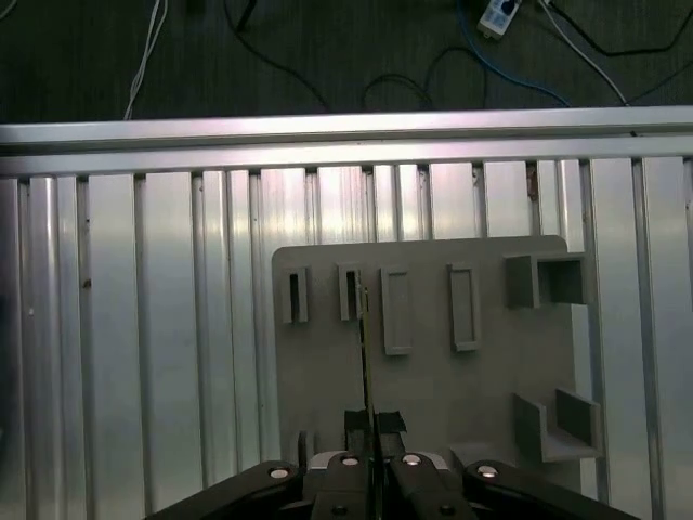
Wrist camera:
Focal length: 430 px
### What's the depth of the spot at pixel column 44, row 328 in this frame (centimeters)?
29.2 cm or so.

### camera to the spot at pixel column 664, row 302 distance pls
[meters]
I'd estimate 0.311 m.

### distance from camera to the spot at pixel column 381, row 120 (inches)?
Roughly 12.0 in from the viewpoint.

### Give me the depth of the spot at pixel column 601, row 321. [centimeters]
Estimated at 30.9 cm.

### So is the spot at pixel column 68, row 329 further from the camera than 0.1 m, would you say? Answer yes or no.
yes

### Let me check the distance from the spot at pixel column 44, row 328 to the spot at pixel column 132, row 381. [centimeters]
I get 7.1 cm.

